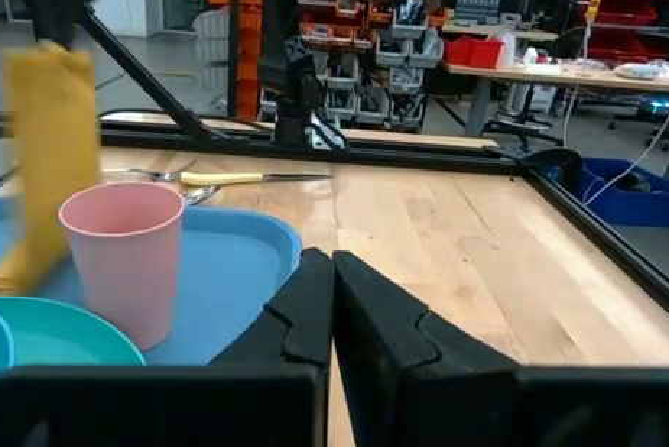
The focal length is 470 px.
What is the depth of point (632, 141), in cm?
337.6
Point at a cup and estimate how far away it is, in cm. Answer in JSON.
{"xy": [122, 216], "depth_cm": 36.9}
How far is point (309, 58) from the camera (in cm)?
68.3
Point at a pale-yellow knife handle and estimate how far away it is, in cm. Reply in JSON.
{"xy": [198, 180], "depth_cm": 63.2}
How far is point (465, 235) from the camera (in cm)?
55.3
